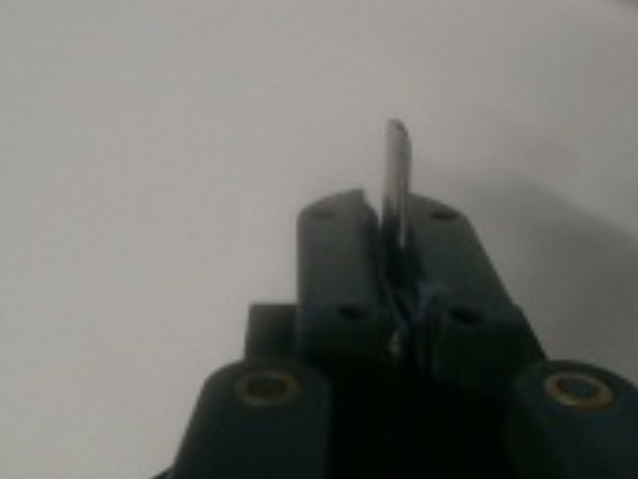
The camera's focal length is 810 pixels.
Find the depth of the spot at pixel [131, 395]. Answer in meters. No need to be exact.
=> 0.15
Find the depth of the spot at pixel [350, 27]. Answer in meters. No need to be exact.
=> 0.15
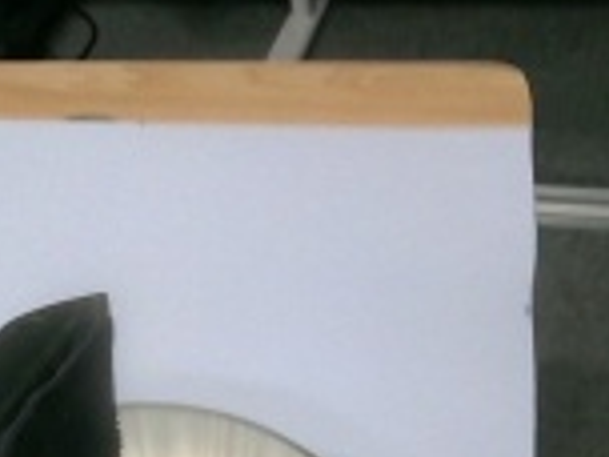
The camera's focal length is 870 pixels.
Find the depth of the spot at pixel [254, 374]. Answer in meters. No need to be exact.
=> 0.33
Find the depth of the spot at pixel [562, 102]. Answer in meters. No need to be exact.
=> 1.61
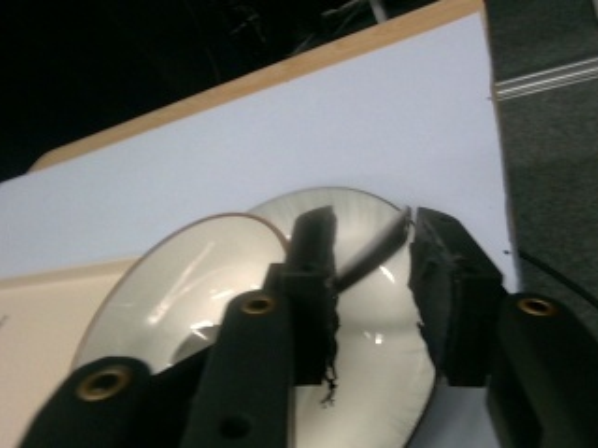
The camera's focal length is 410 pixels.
Find the depth of the spot at pixel [21, 383]. Answer in meters. No need to be exact.
=> 0.33
Find the depth of the spot at pixel [421, 47]. Answer in meters. No need to be exact.
=> 0.35
